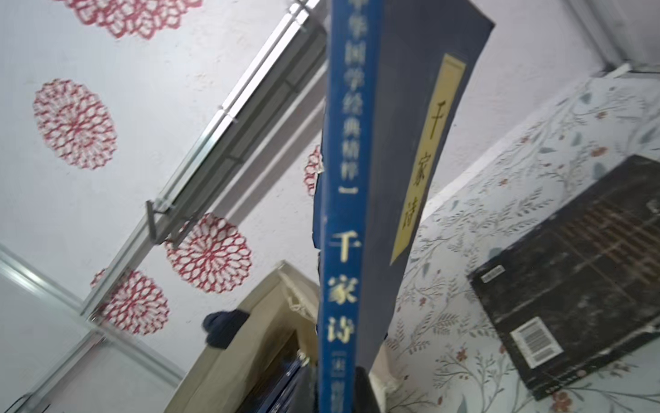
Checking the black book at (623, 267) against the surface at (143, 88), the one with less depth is the black book at (623, 267).
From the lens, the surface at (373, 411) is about 7.4 cm away.
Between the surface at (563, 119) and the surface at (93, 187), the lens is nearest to the surface at (563, 119).
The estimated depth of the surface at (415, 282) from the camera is 49.8 cm.
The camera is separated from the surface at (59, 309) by 79.3 cm.
